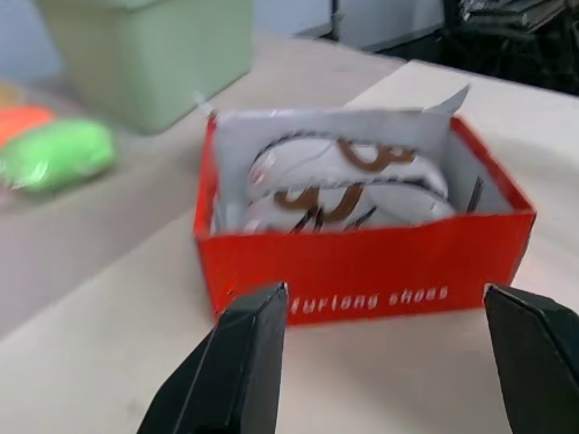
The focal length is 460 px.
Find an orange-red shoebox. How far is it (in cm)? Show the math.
Location: (433, 267)
Edge pixels: (194, 225), (525, 196)
Span in pixels = sqrt((525 - 194)**2 + (225 - 196)**2) = 332 px
Real span ~ 19.4 cm
Depth = focal length * real span / span in pixels = 460 * 19.4 / 332 = 26.9 cm
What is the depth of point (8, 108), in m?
0.45
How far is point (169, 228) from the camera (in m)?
0.38
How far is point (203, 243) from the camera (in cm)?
23.8
